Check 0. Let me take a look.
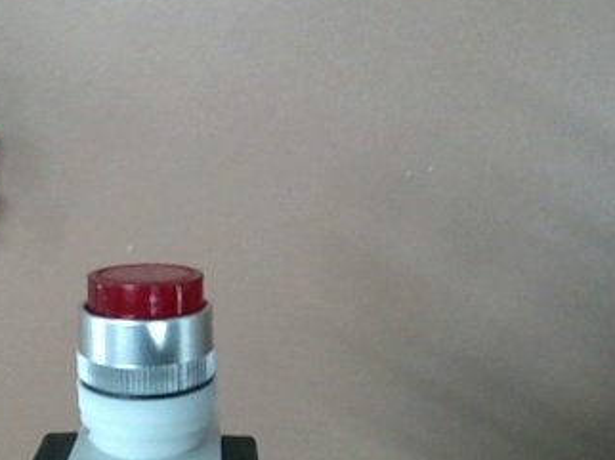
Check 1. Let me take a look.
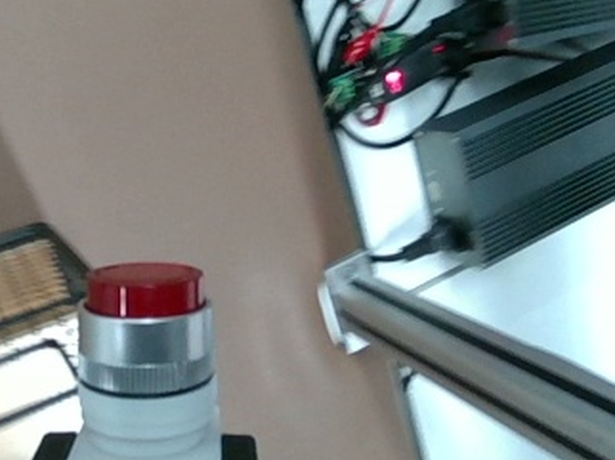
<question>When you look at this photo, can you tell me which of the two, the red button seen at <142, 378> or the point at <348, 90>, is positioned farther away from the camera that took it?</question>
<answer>the point at <348, 90></answer>
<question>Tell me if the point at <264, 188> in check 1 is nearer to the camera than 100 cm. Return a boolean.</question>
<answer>true</answer>
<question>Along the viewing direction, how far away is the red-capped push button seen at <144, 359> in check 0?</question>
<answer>approximately 13.6 cm</answer>
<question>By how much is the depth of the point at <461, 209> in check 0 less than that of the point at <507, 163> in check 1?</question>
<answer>26.5 cm</answer>
